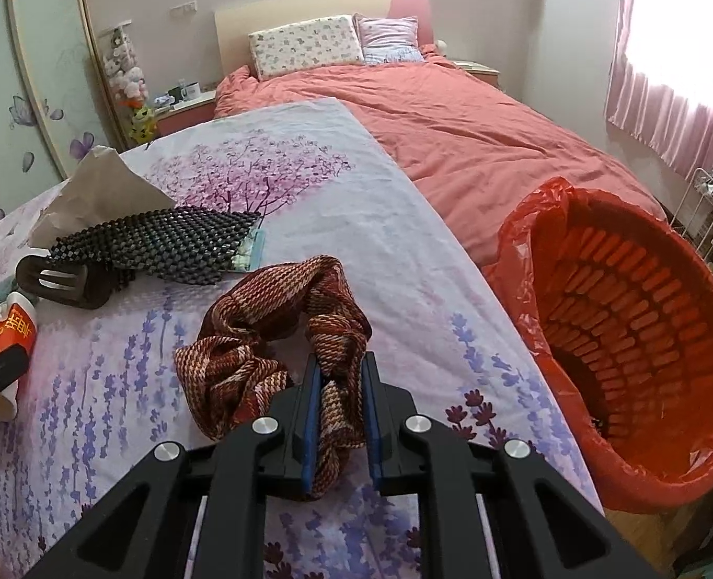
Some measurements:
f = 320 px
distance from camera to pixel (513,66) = 83.8 in
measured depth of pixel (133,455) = 4.1 in
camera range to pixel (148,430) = 4.5 in
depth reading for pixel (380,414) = 3.1 in
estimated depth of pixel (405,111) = 41.3 in
